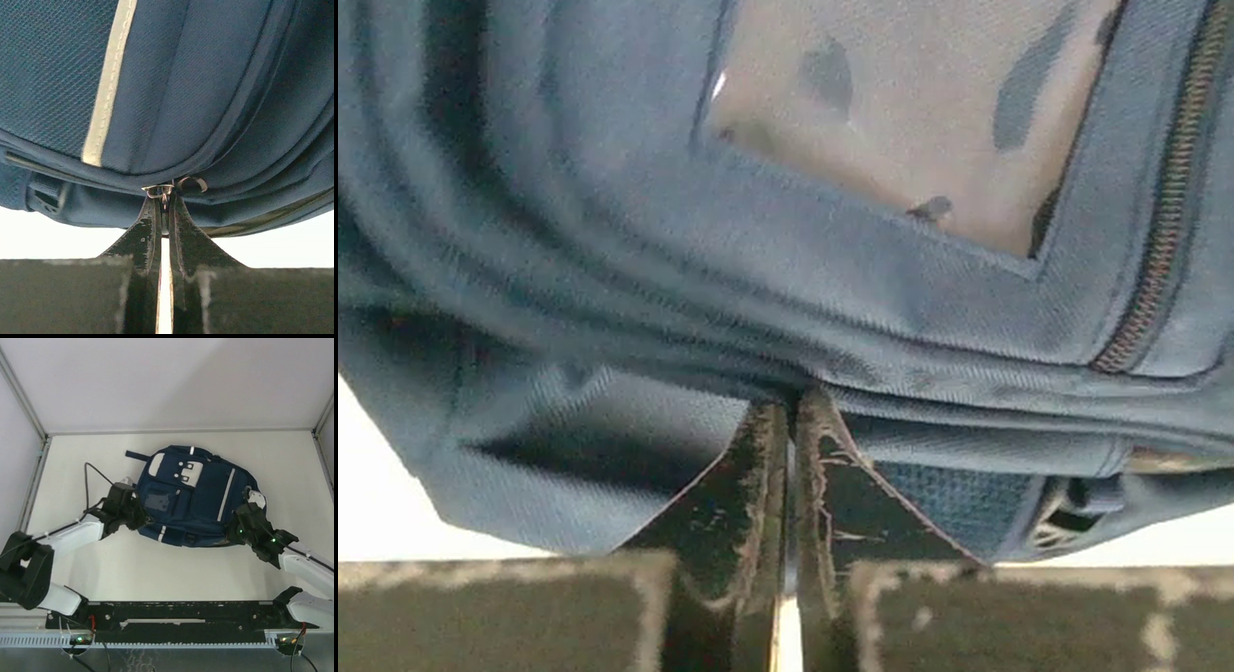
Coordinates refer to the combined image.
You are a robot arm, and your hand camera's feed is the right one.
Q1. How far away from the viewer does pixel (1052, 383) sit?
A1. ~181 mm

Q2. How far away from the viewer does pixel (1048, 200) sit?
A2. ~167 mm

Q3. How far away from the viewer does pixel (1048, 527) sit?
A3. ~225 mm

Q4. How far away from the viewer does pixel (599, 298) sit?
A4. ~134 mm

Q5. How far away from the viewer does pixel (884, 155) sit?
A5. ~148 mm

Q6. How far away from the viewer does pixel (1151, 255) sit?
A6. ~180 mm

